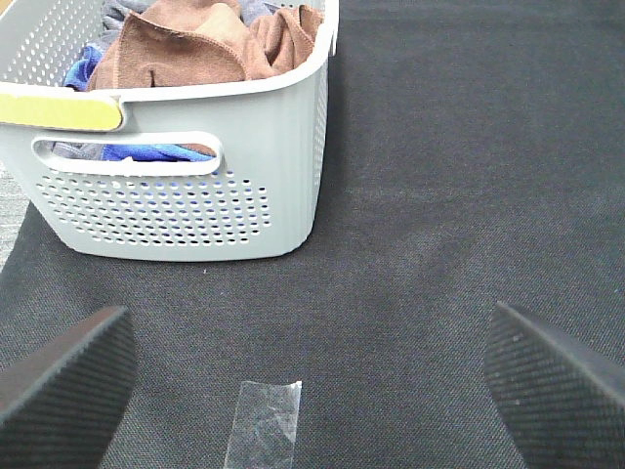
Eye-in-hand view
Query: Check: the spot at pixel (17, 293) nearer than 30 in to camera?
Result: Yes
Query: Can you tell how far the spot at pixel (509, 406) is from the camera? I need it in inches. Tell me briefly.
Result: 4.3 in or so.
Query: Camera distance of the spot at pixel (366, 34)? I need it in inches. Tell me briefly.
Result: 25.9 in or so.
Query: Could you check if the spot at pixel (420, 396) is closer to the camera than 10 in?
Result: No
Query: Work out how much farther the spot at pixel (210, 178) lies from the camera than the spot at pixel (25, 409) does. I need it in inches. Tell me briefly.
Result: Approximately 10.1 in.
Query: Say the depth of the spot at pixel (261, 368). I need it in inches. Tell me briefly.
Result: Depth: 14.4 in.
